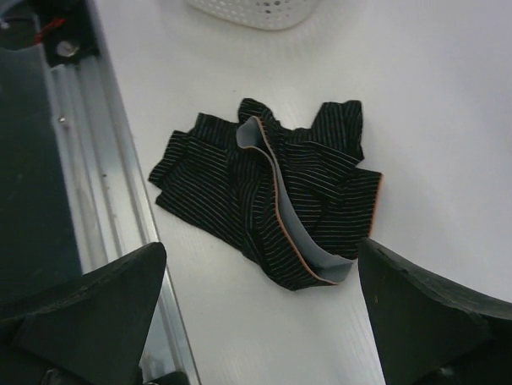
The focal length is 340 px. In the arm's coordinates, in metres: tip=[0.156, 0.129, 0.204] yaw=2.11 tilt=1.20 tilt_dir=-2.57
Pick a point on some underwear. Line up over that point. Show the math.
Underwear: pixel (279, 192)
Where the gripper would land: (282, 284)
Offset right in the picture ≈ 0.002 m
Offset up in the picture ≈ 0.073 m
Picture right, in the arm's axes = (cos(yaw), sin(yaw)) = (cos(2.11), sin(2.11)) = (-0.513, 0.858)
Picture up, in the arm's axes = (-sin(yaw), cos(yaw)) = (-0.858, -0.513)
Move = offset right × picture right + offset up × picture up = 0.002 × (-0.513, 0.858) + 0.073 × (-0.858, -0.513) = (-0.064, -0.036) m
New position = tip + move = (0.156, 0.129) + (-0.064, -0.036) = (0.092, 0.093) m
Length of the move = √((-0.064)² + (-0.036)²) = 0.073 m
Lined up before the move (within 0.02 m)? 0.073 ≥ 0.02, so no
